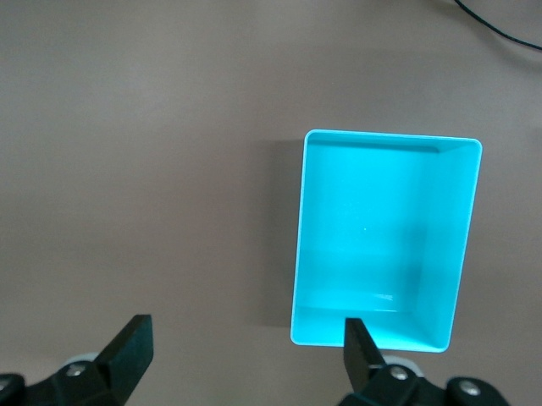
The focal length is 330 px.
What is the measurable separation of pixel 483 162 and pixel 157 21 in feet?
1.880

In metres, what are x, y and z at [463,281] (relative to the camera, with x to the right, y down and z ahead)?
(0.338, 0.136, 0.576)

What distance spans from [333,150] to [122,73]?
363 mm

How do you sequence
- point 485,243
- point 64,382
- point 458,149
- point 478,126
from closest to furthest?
point 64,382 → point 458,149 → point 478,126 → point 485,243

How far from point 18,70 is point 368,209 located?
0.617m

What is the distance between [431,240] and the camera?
0.549 meters

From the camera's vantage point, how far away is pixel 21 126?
0.540m

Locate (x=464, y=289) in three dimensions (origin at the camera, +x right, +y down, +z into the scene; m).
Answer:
(0.341, 0.152, 0.579)

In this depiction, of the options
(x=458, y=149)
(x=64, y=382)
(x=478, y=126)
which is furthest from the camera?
(x=478, y=126)

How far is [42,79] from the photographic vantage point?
0.526 meters

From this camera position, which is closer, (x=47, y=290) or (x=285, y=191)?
(x=285, y=191)

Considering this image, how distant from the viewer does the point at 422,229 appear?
56.1 centimetres

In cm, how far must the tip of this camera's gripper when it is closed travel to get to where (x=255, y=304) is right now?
44.6

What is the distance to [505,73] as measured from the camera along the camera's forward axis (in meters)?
0.512

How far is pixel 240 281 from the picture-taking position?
0.584 metres

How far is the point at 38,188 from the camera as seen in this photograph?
1.833ft

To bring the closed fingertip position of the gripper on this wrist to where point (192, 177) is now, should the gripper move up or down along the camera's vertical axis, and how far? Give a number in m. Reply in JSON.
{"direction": "up", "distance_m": 0.105}

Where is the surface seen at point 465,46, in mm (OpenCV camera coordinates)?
(300, -246, 506)

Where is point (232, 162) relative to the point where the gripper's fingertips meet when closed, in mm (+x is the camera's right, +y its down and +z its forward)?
(-57, -129, 382)

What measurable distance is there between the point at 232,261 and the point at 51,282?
0.335 meters

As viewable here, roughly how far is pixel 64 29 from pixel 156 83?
163mm

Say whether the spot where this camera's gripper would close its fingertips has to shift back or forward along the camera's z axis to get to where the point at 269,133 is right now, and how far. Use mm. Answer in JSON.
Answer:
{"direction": "forward", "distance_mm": 372}

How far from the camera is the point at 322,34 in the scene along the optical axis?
50.7 centimetres

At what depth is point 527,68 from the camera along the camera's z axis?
1.674 feet

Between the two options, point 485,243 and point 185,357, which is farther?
point 185,357

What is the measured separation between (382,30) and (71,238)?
0.626 m
